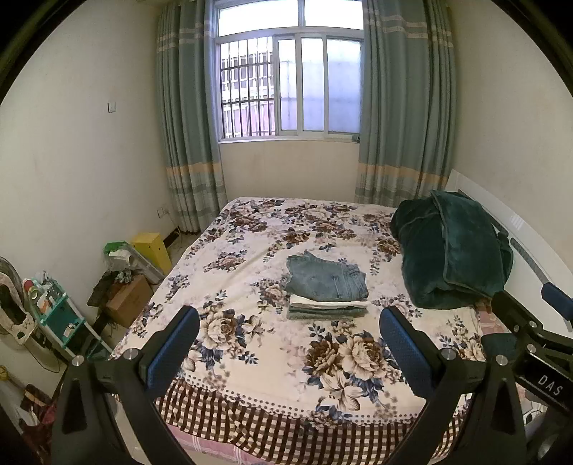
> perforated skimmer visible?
No.
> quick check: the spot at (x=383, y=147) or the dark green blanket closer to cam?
The dark green blanket.
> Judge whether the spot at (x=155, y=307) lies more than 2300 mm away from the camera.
No.
